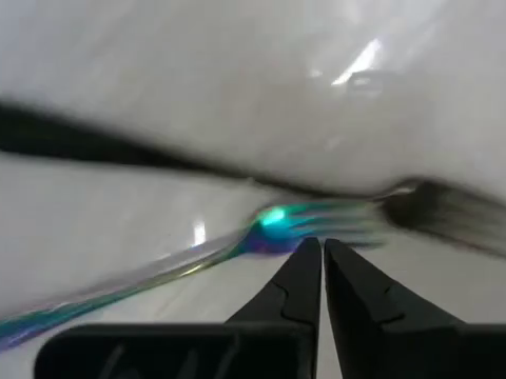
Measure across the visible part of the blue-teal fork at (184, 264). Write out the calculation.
Actual span ≈ 15.7 cm
Edge pixels: (10, 313), (374, 212)
Span in the image = sqrt((374 - 10)^2 + (313 - 212)^2) = 378 px
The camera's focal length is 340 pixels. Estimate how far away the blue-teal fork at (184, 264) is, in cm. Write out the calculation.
Distance from the camera = focal length * actual span / span in the image = 340 * 15.7 / 378 = 14.1 cm
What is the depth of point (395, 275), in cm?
15.5
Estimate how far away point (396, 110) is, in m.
0.12
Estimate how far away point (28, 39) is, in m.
0.10
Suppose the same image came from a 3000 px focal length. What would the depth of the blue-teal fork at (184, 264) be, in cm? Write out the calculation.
Distance from the camera = focal length * actual span / span in the image = 3000 * 15.7 / 378 = 124.6 cm
